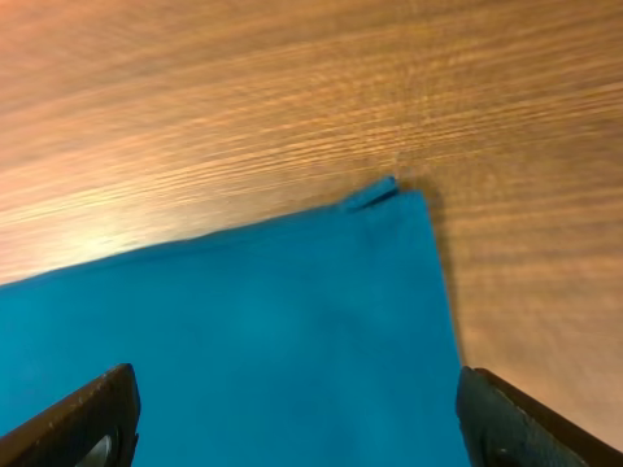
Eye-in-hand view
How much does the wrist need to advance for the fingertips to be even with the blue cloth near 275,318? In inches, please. 4.2 in in the pointing direction.
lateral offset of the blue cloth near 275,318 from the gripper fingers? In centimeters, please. Just about 1.7 cm to the left.
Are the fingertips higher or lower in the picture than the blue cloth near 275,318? In the picture, the fingertips appear lower than the blue cloth near 275,318.
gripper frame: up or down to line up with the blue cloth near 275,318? It's down in the gripper's frame.
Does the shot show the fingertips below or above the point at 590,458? The fingertips appear above the point at 590,458 in the shot.
